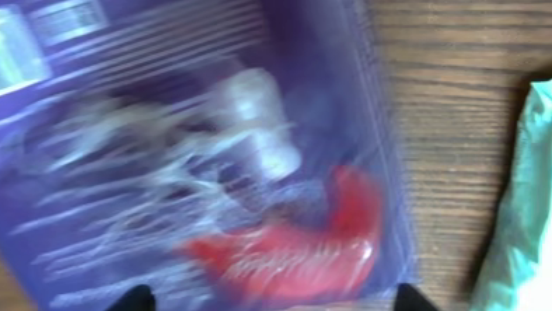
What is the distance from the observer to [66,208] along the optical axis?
12.3 cm

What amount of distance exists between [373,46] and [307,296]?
0.085 metres

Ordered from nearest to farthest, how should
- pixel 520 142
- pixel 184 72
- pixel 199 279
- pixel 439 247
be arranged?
pixel 184 72
pixel 199 279
pixel 520 142
pixel 439 247

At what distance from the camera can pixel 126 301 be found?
8.4cm

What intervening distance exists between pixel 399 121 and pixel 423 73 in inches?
0.75

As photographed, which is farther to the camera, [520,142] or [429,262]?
[429,262]

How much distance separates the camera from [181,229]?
0.410 ft

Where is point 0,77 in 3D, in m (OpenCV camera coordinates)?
(-0.067, -0.019, 0.108)

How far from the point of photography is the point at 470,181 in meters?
0.177

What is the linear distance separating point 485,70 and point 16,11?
144 millimetres

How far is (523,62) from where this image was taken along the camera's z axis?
15.6cm

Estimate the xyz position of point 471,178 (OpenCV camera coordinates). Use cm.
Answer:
(7.5, 0.9, 17.7)

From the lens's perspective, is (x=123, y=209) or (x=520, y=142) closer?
(x=123, y=209)

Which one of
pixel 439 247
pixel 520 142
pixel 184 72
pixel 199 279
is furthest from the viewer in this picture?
pixel 439 247

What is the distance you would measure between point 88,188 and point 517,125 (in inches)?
5.75

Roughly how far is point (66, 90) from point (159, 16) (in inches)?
1.17

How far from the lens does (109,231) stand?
126 mm

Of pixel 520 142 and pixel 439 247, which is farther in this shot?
pixel 439 247

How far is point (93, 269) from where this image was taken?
13.3 centimetres

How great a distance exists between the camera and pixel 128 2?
0.332 feet

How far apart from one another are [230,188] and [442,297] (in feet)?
0.433

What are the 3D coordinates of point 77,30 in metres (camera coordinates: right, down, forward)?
(-0.046, -0.029, 0.103)

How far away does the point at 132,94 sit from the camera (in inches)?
4.28
